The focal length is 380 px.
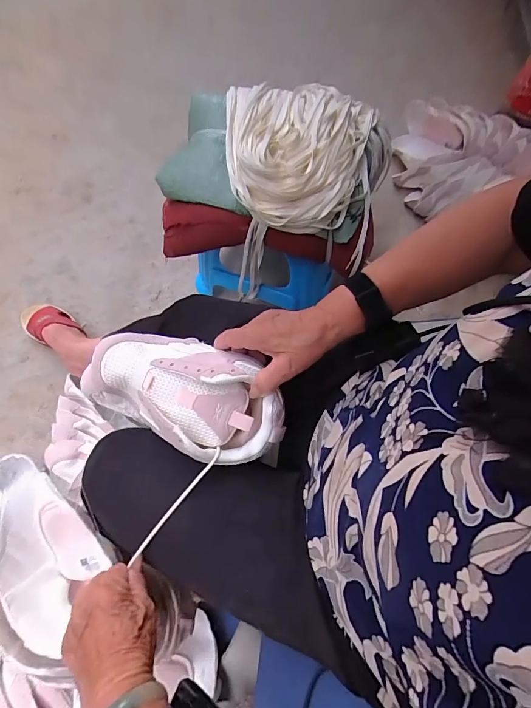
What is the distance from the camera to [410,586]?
0.208 m

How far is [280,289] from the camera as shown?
78.9 centimetres

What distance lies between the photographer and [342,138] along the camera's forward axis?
1.992 ft

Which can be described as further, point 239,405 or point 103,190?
point 103,190

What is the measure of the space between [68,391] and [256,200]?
46.6 centimetres

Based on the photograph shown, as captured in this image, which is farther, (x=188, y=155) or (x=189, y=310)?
(x=188, y=155)

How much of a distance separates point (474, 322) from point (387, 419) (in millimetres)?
97

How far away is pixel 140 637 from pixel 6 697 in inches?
15.48

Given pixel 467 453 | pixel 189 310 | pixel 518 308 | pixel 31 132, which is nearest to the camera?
pixel 467 453

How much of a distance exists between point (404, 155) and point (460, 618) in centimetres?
113.6

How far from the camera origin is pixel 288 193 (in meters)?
0.574

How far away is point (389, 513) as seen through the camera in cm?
23.8

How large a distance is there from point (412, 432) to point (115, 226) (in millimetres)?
922

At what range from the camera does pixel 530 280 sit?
26.2 centimetres

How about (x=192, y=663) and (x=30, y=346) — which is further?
(x=30, y=346)

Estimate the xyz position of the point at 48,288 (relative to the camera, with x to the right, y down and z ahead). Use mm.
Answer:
(-525, -158, 912)

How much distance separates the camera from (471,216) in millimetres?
329

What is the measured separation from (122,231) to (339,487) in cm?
87.5

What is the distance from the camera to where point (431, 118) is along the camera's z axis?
1.088m

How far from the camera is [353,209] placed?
0.623 m

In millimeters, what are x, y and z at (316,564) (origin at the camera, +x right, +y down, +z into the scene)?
(46, 187, 335)

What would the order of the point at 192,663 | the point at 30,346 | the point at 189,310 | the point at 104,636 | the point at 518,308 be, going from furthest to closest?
1. the point at 30,346
2. the point at 192,663
3. the point at 189,310
4. the point at 104,636
5. the point at 518,308

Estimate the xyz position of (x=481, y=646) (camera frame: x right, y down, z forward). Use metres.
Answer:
(0.094, 0.127, 0.163)
